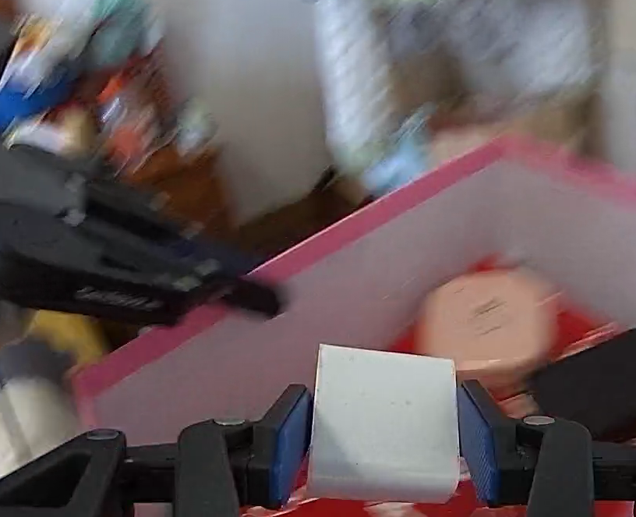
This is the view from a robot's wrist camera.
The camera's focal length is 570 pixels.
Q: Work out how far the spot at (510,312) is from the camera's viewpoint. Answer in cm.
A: 32.8 cm
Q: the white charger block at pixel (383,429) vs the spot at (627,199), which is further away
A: The spot at (627,199)
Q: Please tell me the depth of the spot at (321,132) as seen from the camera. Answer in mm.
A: 1676 mm
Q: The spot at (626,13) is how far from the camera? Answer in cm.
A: 98.0 cm
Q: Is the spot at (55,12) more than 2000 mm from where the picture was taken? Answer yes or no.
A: No
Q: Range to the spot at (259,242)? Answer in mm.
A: 1732 mm
